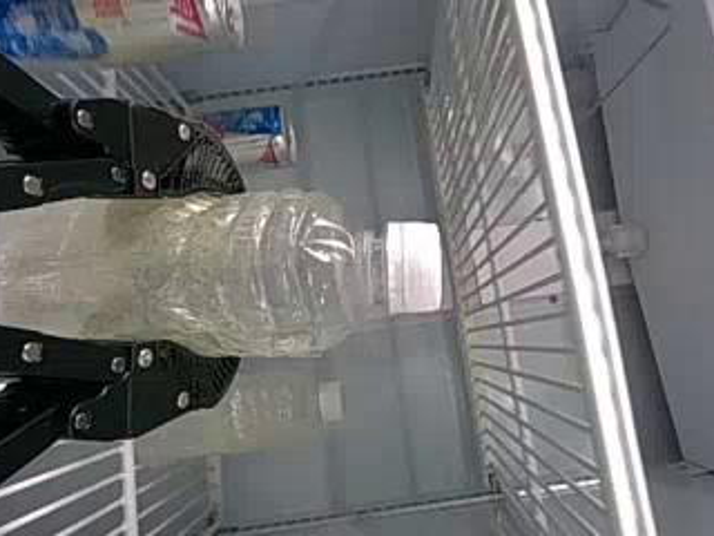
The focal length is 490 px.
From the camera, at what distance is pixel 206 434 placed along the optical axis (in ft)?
1.19

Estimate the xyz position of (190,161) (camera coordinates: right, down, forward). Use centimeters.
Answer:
(-5.0, -3.2, 15.2)

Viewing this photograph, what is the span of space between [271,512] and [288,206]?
46.6cm

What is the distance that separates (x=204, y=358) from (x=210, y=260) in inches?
1.48

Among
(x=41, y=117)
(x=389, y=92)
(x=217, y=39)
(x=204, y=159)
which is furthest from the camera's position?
(x=389, y=92)

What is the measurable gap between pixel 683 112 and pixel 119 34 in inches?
16.77

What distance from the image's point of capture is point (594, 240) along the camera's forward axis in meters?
0.19

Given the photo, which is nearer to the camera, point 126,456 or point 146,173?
point 146,173

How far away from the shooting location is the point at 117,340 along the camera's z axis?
140 millimetres

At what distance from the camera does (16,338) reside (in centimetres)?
10.4

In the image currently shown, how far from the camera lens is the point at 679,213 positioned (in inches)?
16.27

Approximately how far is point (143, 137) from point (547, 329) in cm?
49.1

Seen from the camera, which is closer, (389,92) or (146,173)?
(146,173)

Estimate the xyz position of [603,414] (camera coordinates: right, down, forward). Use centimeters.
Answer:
(9.4, 5.6, 17.8)

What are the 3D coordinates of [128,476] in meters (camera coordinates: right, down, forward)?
(-0.162, 0.148, 0.357)

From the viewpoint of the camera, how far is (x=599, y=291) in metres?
0.19

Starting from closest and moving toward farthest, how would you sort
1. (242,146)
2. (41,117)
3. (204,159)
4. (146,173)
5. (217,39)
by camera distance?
(41,117) < (146,173) < (204,159) < (217,39) < (242,146)

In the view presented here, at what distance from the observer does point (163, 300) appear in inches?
5.65

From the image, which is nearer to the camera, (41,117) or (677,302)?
(41,117)

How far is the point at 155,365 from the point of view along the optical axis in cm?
14.0

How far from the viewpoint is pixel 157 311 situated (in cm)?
14.4

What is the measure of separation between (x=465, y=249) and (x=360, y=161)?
6.78 inches
